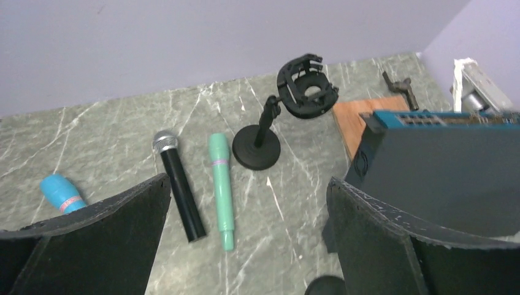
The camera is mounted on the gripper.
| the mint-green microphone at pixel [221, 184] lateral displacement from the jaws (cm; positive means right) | -7 |
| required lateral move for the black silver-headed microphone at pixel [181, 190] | left |
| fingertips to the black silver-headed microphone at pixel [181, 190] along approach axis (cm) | 17 |
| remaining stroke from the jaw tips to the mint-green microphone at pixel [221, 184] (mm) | 195 |
